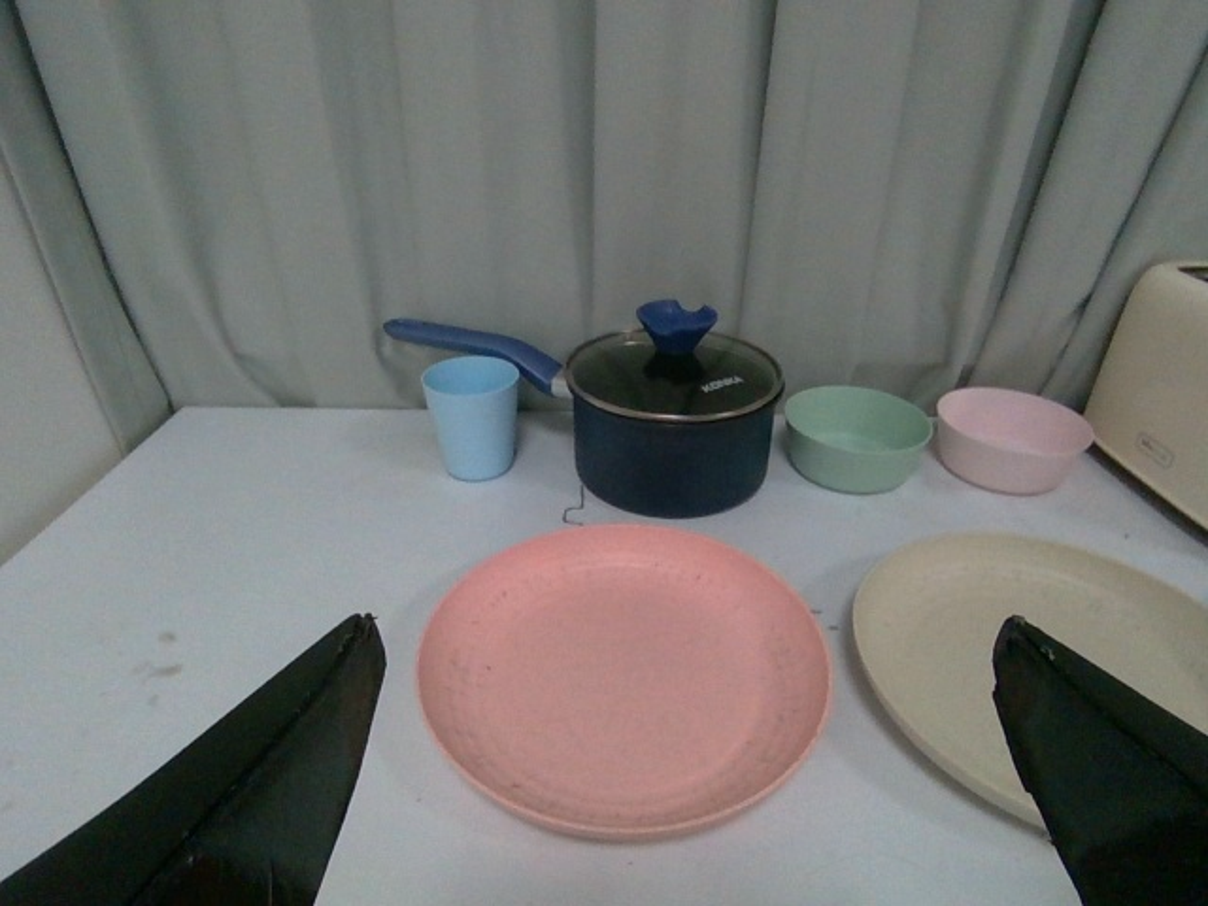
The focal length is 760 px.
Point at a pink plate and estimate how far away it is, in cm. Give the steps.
Position in the image: (627, 678)
Edge pixels: (419, 682), (829, 682)
Span in the image = 829 - 419 = 410 px
Physical span ≈ 22.2 cm
Depth = focal length * physical span / span in the image = 760 * 22.2 / 410 = 41.2 cm
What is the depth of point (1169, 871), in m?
0.073
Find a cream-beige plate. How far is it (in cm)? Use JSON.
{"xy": [933, 604], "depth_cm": 47.1}
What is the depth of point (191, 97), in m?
0.554
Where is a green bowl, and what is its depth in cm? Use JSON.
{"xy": [840, 423], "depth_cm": 67.3}
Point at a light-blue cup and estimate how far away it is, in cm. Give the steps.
Position in the image: (472, 391)
Edge pixels: (469, 357), (469, 480)
Span in the image = 480 - 357 = 123 px
Physical span ≈ 10.2 cm
Depth = focal length * physical span / span in the image = 760 * 10.2 / 123 = 63.0 cm
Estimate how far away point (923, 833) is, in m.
0.357
